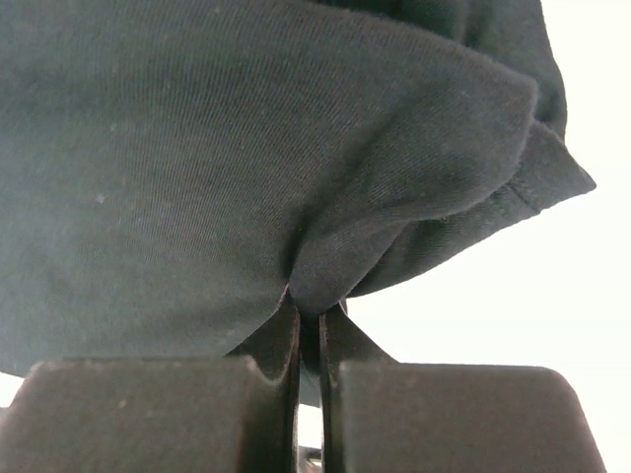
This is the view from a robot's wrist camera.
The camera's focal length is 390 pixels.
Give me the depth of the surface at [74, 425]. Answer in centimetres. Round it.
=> 3 cm
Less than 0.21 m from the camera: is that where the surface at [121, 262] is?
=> yes
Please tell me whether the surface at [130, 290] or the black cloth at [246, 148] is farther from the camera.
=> the surface at [130, 290]
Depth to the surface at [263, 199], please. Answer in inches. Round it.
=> 4 in
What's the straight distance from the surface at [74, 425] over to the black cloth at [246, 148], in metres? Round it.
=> 0.08 m
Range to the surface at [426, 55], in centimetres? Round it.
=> 8 cm
